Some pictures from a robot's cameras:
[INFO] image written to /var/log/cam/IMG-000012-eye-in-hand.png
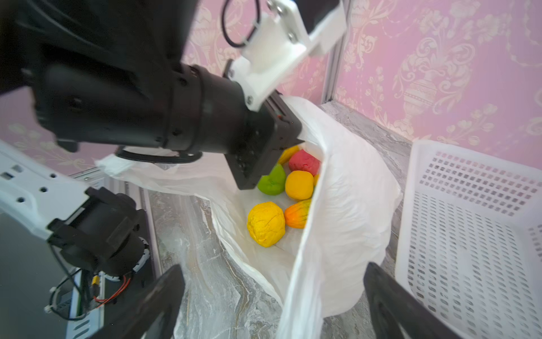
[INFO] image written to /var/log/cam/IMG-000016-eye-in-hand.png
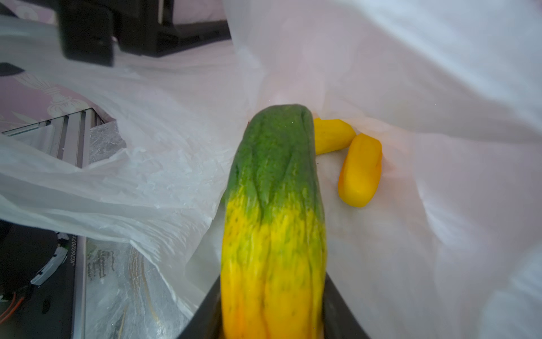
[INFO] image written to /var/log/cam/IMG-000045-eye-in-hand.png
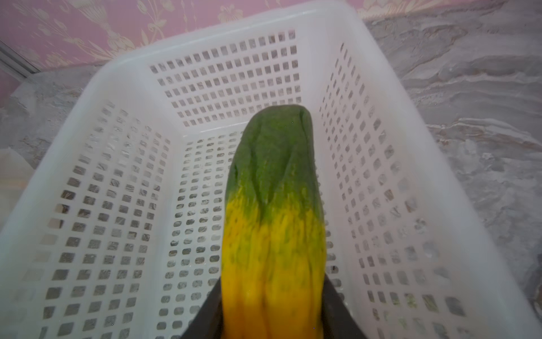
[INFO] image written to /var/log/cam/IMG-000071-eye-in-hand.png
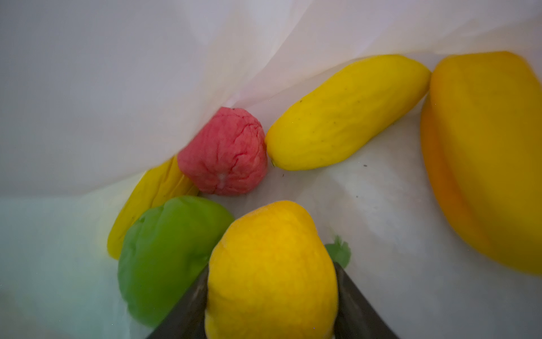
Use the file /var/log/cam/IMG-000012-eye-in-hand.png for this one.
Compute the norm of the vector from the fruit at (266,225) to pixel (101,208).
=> roughly 23.5 centimetres
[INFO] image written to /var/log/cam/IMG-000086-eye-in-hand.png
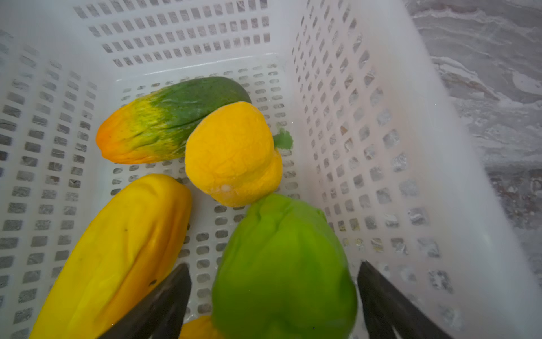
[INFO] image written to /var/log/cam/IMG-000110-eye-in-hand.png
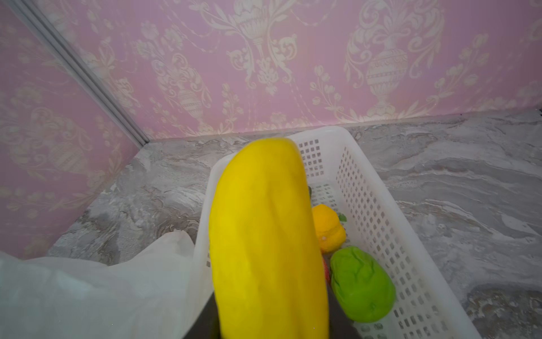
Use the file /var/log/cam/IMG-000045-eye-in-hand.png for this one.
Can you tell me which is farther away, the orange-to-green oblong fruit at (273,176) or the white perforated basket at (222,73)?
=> the white perforated basket
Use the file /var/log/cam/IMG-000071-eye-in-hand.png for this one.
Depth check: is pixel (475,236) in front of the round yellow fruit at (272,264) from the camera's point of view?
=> no
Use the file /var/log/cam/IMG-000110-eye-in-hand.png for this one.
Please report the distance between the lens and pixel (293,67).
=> roughly 47.0 centimetres
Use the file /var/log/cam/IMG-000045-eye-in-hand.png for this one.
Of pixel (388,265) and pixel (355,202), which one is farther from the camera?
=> pixel (355,202)
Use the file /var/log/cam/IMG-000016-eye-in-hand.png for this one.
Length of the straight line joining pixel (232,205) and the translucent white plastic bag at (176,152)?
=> roughly 9.7 centimetres
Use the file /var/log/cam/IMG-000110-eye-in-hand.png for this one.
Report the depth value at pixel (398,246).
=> roughly 21.6 centimetres
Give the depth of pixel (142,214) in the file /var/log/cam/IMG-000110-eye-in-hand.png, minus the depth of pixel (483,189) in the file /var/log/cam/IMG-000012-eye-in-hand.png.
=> 10.7 centimetres
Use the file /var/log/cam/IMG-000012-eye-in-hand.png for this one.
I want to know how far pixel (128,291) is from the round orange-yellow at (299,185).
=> roughly 33.2 centimetres
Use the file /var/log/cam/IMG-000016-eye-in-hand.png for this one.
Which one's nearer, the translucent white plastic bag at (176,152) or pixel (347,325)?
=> pixel (347,325)
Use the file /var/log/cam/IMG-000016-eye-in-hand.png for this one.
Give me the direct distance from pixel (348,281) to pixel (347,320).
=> roughly 16.7 centimetres
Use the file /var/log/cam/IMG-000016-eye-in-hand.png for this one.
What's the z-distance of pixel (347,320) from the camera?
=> roughly 6.3 centimetres
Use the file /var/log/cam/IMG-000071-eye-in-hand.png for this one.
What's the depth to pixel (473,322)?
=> roughly 9.0 centimetres
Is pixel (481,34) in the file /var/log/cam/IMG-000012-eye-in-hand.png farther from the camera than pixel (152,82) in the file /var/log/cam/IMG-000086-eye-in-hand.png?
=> yes
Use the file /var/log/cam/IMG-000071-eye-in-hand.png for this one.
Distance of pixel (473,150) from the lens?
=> roughly 9.1 centimetres
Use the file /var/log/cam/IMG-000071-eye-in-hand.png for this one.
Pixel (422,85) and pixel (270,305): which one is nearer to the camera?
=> pixel (270,305)
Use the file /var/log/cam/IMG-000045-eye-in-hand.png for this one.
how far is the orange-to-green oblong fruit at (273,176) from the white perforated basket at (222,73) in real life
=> roughly 17.3 centimetres
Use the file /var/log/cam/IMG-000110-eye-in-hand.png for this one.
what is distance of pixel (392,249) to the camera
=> roughly 22.6 centimetres
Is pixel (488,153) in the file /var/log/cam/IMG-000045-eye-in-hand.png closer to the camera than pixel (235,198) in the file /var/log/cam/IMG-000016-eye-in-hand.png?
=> no
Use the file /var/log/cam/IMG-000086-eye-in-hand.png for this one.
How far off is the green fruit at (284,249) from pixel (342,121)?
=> roughly 8.5 centimetres
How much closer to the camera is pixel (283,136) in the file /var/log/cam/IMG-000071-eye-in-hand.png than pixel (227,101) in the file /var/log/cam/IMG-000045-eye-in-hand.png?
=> 10.1 centimetres
